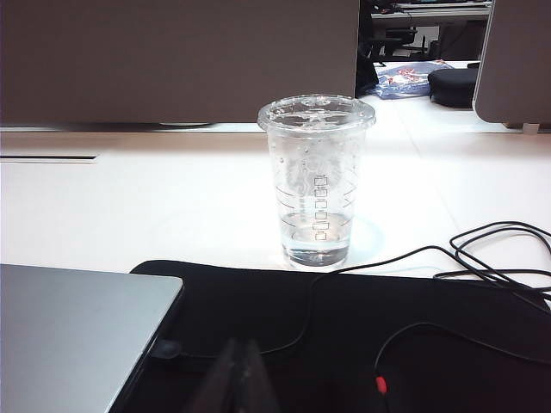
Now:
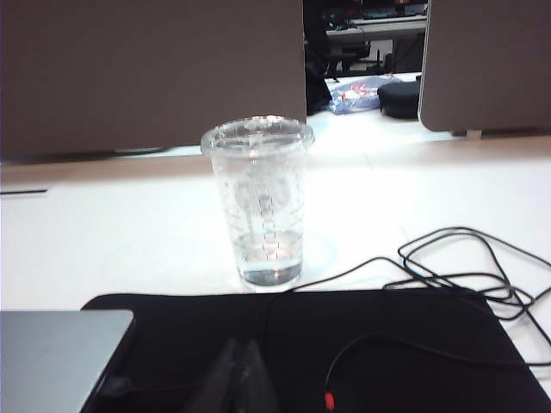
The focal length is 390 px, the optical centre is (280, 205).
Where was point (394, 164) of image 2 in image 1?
[444, 153]
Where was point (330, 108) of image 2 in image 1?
[376, 93]
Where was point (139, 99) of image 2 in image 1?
[187, 72]
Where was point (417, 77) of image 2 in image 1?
[469, 65]
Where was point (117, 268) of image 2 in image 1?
[163, 237]
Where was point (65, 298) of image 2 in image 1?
[113, 261]
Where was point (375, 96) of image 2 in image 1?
[425, 82]
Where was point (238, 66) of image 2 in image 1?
[288, 43]
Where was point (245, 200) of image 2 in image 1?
[298, 178]
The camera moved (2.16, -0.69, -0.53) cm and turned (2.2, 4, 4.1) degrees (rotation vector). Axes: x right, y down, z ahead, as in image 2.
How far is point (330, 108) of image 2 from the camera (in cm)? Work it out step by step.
In image 1: (376, 93)
Lens distortion: small
With the camera's turn undone = (376, 93) rotated by (-2.2, -4, -4.1) degrees = (339, 105)
Disparity in x = 339 - 330 = 9 px, too small to triangulate
Depth ~ 96.2 cm
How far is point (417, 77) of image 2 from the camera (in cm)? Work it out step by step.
In image 1: (469, 65)
Lens distortion: small
With the camera's turn undone = (469, 65) rotated by (-2.2, -4, -4.1) degrees = (425, 74)
Disparity in x = 425 - 417 = 8 px, too small to triangulate
Depth ~ 111.6 cm
